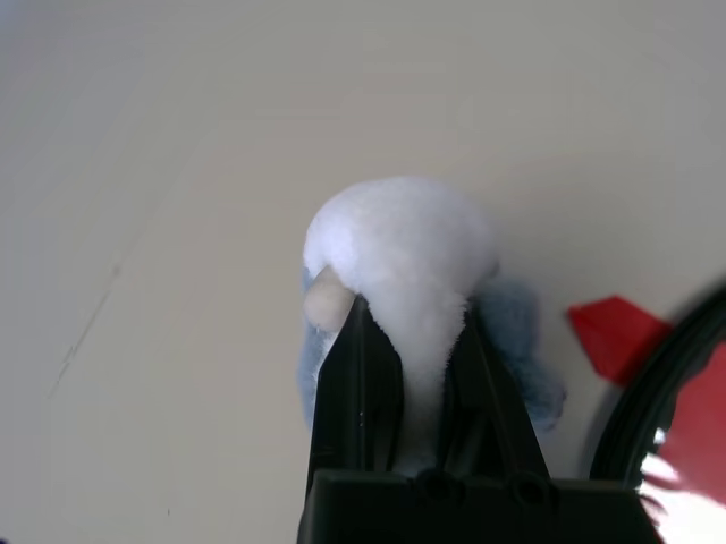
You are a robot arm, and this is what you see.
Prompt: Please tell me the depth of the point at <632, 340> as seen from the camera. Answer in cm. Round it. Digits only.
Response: 16

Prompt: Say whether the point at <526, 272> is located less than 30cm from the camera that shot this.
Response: Yep.

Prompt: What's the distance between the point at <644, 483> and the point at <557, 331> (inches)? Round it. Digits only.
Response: 2

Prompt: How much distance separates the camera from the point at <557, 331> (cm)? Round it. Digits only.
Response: 17

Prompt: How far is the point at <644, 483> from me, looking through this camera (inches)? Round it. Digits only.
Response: 6

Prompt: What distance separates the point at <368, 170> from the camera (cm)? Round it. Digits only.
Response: 23

